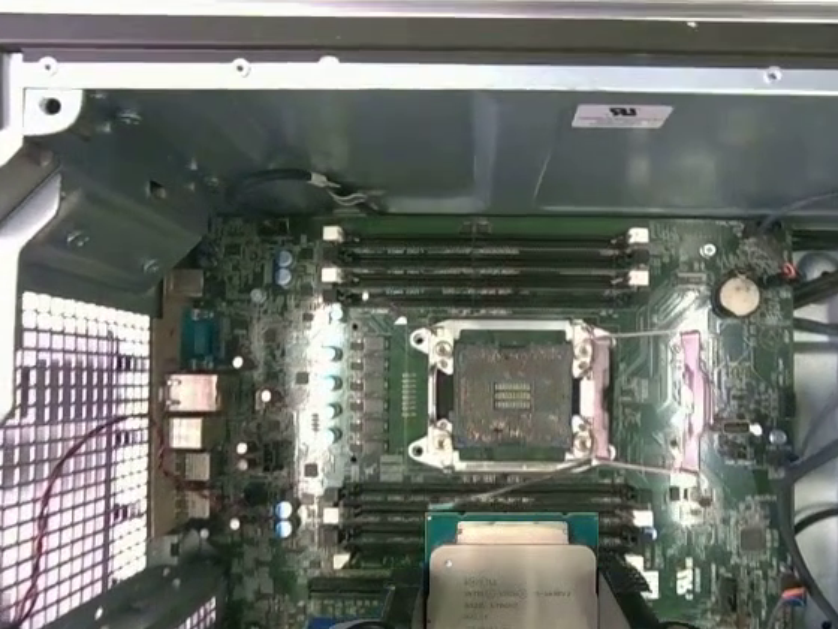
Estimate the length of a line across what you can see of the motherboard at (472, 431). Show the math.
True size: about 30.2 cm
Opposite edges: (170, 430), (791, 434)
Size in pixels = sqrt((791 - 170)^2 + (434 - 430)^2) = 621 px
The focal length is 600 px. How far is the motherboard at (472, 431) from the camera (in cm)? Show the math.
Distance from the camera = focal length * true size / size in pixels = 600 * 30.2 / 621 = 29.2 cm
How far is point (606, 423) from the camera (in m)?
0.296
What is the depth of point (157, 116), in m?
0.178
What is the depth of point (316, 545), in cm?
29.8
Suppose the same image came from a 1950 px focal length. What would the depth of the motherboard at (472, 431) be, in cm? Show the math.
Distance from the camera = focal length * true size / size in pixels = 1950 * 30.2 / 621 = 94.8 cm
